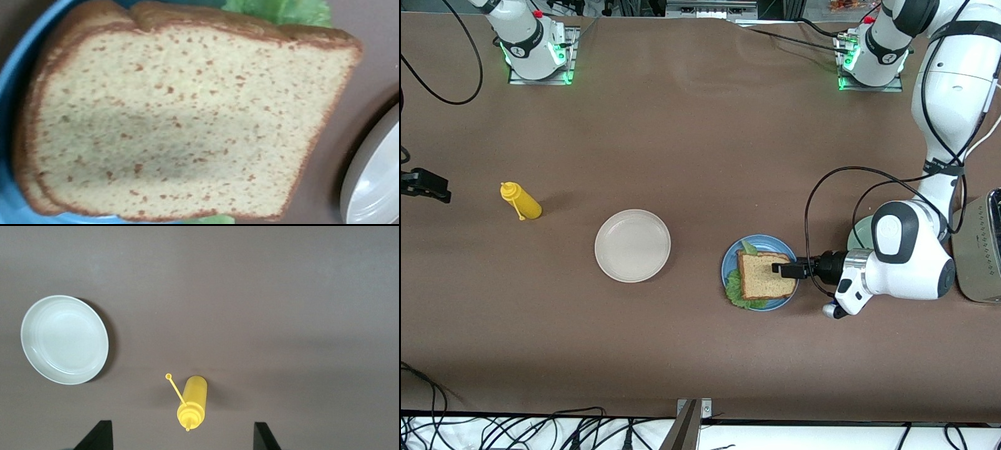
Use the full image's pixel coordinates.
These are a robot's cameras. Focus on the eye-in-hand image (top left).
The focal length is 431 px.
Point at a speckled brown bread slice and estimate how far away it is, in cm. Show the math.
Pixel: (182, 119)
Opposite edges: (23, 101), (324, 125)
Apparent span = sqrt((324 - 23)^2 + (125 - 101)^2) = 302 px
Physical span: about 14.6 cm
Depth = focal length * physical span / apparent span = 431 * 14.6 / 302 = 20.8 cm
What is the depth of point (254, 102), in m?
0.207
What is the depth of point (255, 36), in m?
0.189
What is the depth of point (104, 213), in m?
0.216
